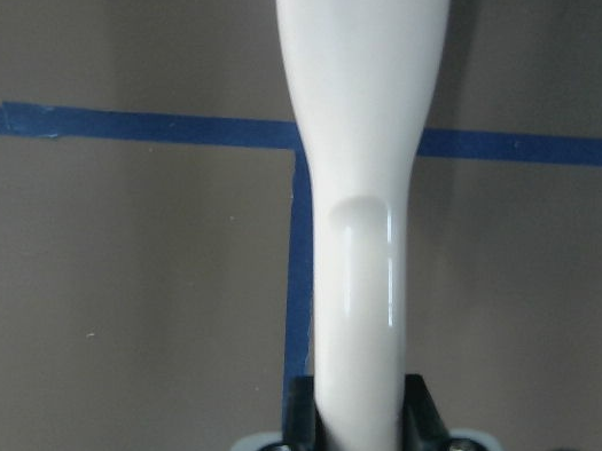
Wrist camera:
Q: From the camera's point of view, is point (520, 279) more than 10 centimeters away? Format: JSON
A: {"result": true}
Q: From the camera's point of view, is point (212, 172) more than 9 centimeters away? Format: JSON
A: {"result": true}
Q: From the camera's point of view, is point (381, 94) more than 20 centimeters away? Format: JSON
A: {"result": false}
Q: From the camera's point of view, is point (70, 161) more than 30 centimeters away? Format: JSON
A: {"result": false}
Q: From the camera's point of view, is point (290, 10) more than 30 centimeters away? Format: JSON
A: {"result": false}
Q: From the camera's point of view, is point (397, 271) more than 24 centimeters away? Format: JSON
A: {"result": false}
